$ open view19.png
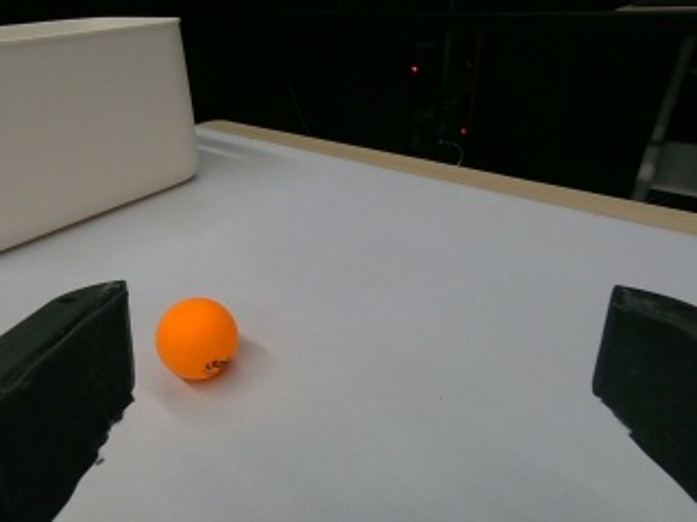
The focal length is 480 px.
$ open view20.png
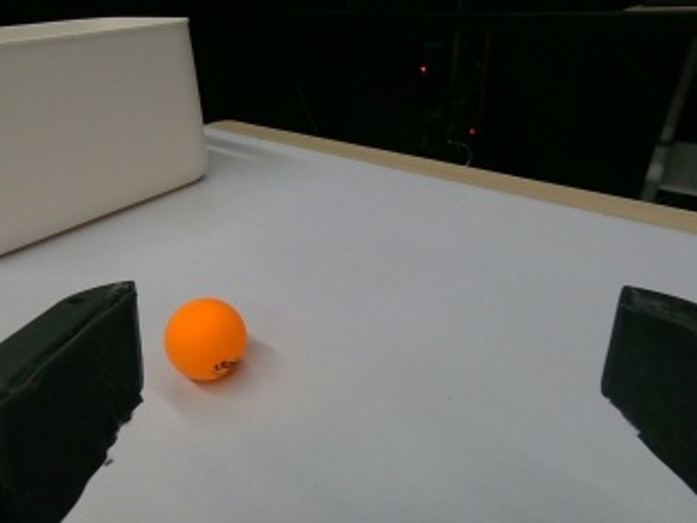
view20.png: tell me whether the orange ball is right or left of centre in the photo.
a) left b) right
a) left
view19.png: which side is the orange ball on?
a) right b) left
b) left
